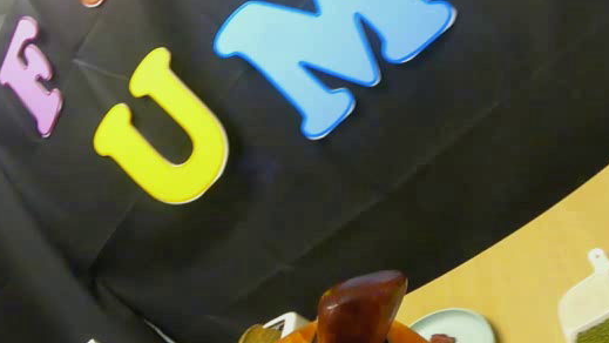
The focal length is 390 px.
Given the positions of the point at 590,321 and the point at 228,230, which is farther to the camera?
the point at 228,230

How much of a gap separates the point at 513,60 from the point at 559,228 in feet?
1.074

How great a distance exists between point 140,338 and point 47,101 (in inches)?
29.71

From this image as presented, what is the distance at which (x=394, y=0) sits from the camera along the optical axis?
55.4 cm

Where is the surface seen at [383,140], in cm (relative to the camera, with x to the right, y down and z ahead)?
(14.0, -6.3, 65.9)

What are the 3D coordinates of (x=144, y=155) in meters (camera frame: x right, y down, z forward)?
(-0.355, -0.037, 0.785)

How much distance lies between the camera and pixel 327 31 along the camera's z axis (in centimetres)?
60.5

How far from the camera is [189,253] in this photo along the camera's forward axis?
855mm

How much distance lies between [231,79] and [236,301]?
1.959 ft

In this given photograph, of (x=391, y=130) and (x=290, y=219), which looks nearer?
(x=391, y=130)

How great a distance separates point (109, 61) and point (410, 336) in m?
0.837

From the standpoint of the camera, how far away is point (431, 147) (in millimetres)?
642

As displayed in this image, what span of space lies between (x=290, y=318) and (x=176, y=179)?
0.411 m

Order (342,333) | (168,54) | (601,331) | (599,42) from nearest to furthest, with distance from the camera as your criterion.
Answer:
(342,333) < (601,331) < (599,42) < (168,54)

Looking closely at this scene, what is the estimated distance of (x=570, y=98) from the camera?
0.527m

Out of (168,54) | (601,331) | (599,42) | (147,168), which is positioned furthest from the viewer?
(147,168)

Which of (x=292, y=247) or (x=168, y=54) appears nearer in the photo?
(x=168, y=54)

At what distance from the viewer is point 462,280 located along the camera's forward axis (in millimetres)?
607

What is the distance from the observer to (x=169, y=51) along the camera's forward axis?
2.244 feet

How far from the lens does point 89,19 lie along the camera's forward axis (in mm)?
693

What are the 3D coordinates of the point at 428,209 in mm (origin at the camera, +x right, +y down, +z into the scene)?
(237, 84, 690)

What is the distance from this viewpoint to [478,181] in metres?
0.642

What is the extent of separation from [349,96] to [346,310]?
588 mm
